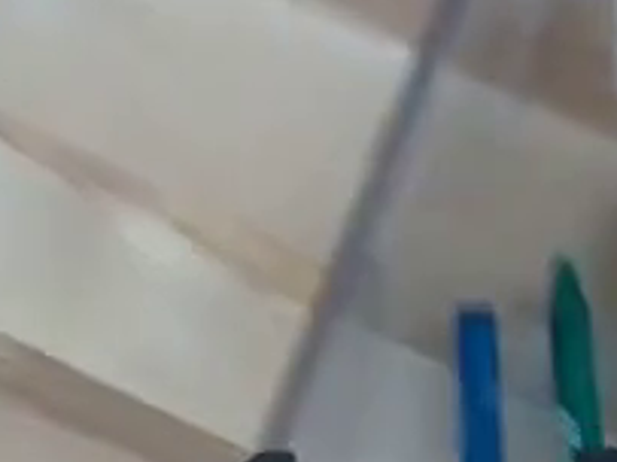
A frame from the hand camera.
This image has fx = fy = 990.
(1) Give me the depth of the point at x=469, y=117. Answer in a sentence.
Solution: By my estimate, the point at x=469, y=117 is 18.8 centimetres from the camera.
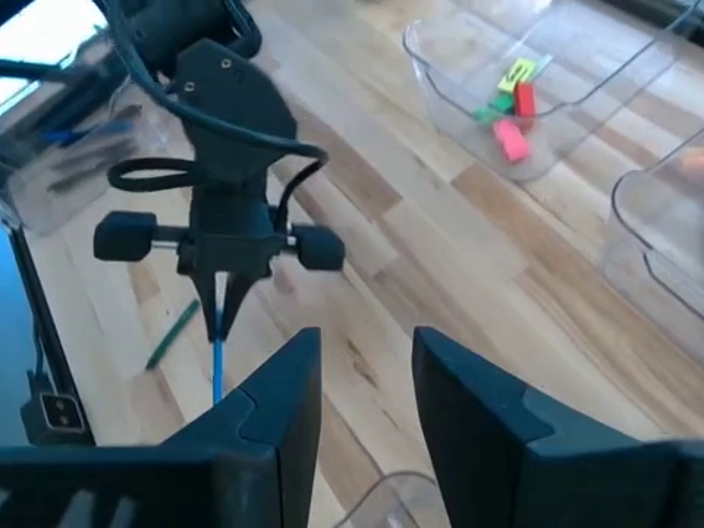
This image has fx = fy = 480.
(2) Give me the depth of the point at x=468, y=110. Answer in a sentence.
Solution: By my estimate, the point at x=468, y=110 is 53.5 centimetres from the camera.
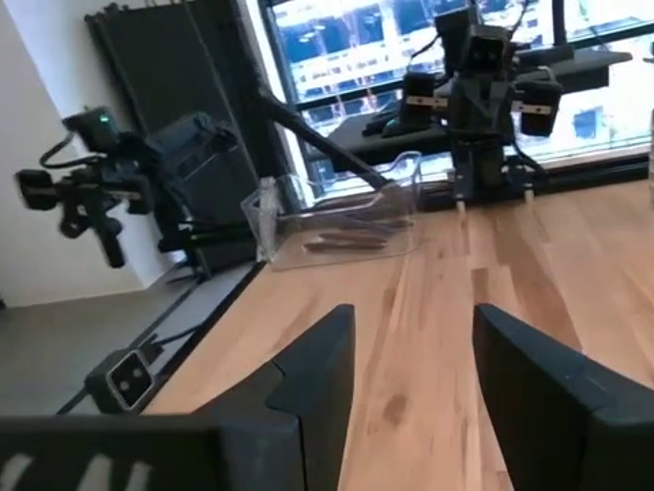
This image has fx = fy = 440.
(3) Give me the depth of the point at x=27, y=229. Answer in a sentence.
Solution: By my estimate, the point at x=27, y=229 is 325.1 centimetres from the camera.
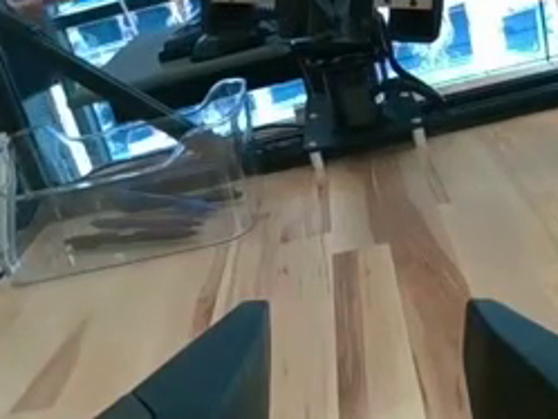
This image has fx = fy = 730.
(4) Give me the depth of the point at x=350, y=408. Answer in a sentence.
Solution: By my estimate, the point at x=350, y=408 is 38.9 centimetres from the camera.
